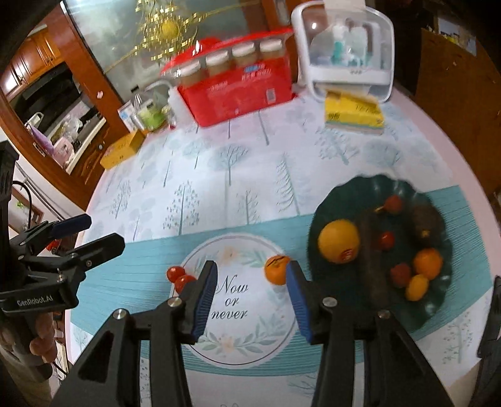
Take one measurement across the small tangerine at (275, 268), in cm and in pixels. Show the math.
Real size ≈ 3.9 cm
Edge pixels: (272, 285), (278, 254)
Apparent size = √((278 - 272)² + (285 - 254)²) = 32 px
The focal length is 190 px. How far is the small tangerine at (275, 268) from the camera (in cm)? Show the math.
Depth = focal length · real size / apparent size = 190 · 3.9 / 32 = 23.2 cm
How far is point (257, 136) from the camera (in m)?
0.403
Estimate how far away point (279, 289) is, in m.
0.237
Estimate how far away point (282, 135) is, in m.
0.386
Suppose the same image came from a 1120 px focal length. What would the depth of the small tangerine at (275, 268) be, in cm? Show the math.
Depth = focal length · real size / apparent size = 1120 · 3.9 / 32 = 136.5 cm
